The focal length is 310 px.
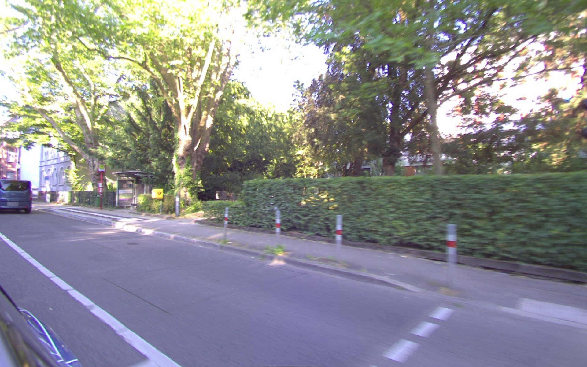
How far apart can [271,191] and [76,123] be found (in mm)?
28574

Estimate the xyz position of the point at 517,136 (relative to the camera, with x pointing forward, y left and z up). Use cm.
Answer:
(1408, -1054, 204)

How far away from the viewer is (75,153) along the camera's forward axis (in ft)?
97.8

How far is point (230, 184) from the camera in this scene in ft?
82.3

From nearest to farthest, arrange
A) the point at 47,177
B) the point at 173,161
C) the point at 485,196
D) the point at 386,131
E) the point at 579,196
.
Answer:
the point at 579,196, the point at 485,196, the point at 386,131, the point at 173,161, the point at 47,177

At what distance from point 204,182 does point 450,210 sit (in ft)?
50.3

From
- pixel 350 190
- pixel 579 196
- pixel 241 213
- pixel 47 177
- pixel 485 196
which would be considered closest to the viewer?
pixel 579 196

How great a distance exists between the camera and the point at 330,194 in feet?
27.8

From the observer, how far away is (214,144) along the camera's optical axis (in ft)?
66.8

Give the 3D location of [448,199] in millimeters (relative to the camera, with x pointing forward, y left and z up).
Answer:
(6385, -3340, -354)

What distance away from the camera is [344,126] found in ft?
55.4

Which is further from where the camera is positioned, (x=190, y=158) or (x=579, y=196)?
(x=190, y=158)

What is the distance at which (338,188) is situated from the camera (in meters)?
8.21

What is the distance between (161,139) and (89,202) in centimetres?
1044

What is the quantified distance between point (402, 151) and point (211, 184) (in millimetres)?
12918

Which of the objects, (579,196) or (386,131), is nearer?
(579,196)

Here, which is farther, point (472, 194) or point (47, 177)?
point (47, 177)

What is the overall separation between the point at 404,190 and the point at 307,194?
284 cm

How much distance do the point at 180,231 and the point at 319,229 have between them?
515 cm

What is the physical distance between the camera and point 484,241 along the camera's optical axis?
6007mm

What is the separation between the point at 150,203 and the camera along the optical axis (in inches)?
640

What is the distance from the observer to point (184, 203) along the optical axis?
16274 mm

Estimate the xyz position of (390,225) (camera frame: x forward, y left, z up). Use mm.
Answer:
(7666, -2552, -1057)
